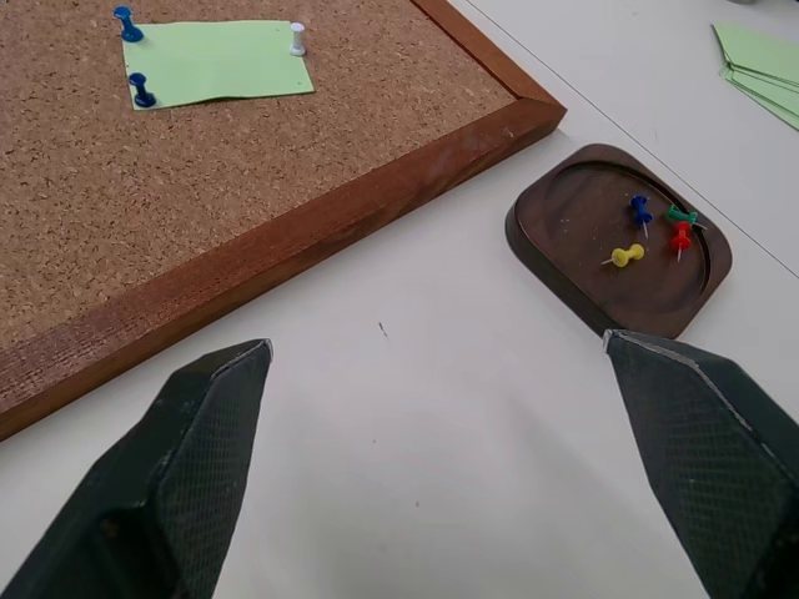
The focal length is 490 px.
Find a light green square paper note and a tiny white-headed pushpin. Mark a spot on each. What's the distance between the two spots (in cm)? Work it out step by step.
Light green square paper note: at (192, 63), depth ≈ 21.3 cm
Tiny white-headed pushpin: at (297, 50), depth ≈ 23.0 cm
Offset in the image plane ≈ 4.5 cm
Depth offset = 23.0 - 21.3 = 1.7 cm
Total distance = sqrt(offset in the image plane^2 + depth offset^2) = sqrt(4.5^2 + 1.7^2) = 4.8 cm
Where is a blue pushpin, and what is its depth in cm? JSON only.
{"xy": [131, 34], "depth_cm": 21.0}
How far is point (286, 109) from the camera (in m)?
0.213
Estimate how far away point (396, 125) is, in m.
0.223
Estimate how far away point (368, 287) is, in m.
0.193
